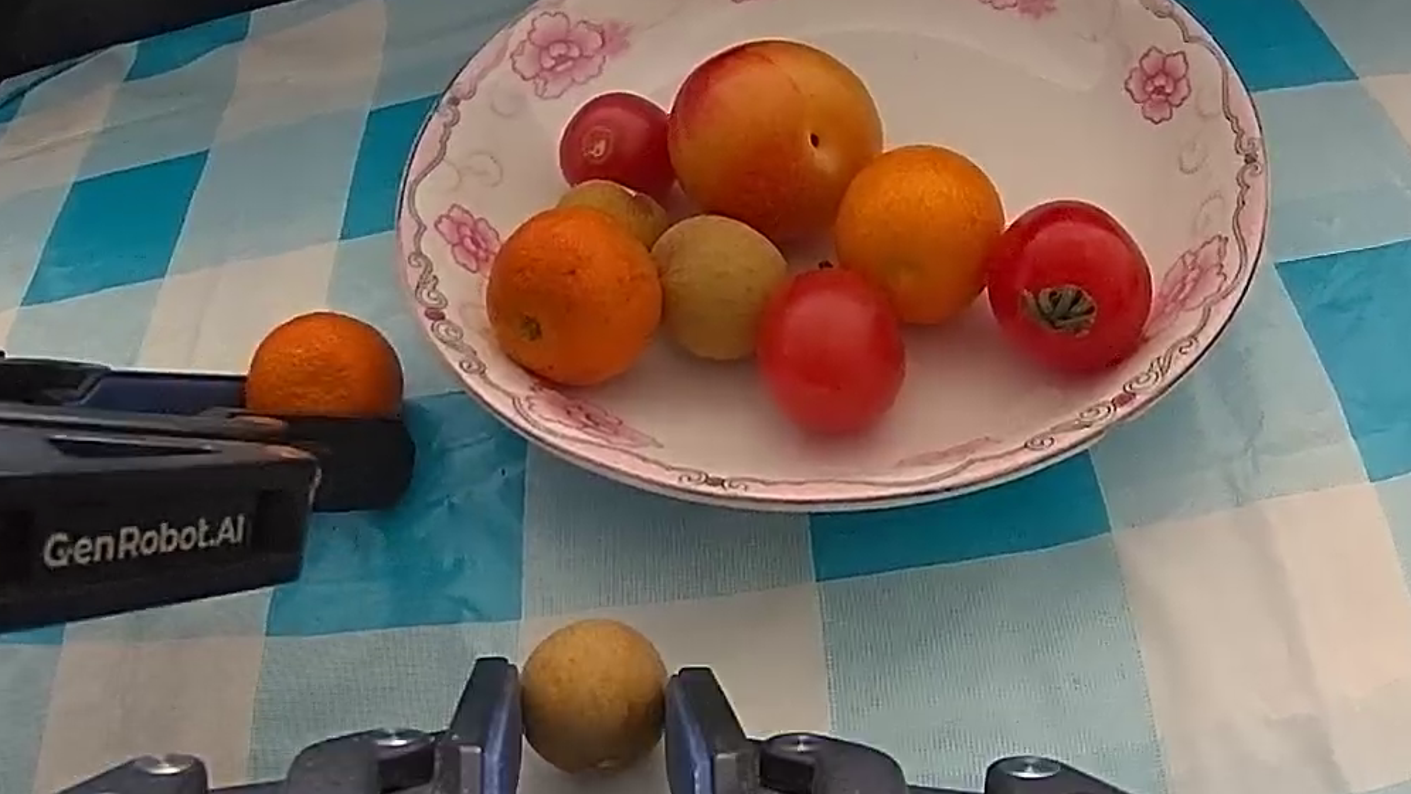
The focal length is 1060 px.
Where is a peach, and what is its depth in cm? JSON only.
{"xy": [769, 128], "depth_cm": 19.4}
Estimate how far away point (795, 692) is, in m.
0.18
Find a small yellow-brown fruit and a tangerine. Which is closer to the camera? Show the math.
Small yellow-brown fruit: pixel (595, 678), depth ≈ 13.7 cm
Tangerine: pixel (573, 282), depth ≈ 18.4 cm
Compare the depths: 13.7 < 18.4
Closer: small yellow-brown fruit
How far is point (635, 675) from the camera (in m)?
0.14
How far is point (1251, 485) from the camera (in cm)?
16.9
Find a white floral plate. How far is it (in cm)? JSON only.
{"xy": [1005, 38], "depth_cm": 23.1}
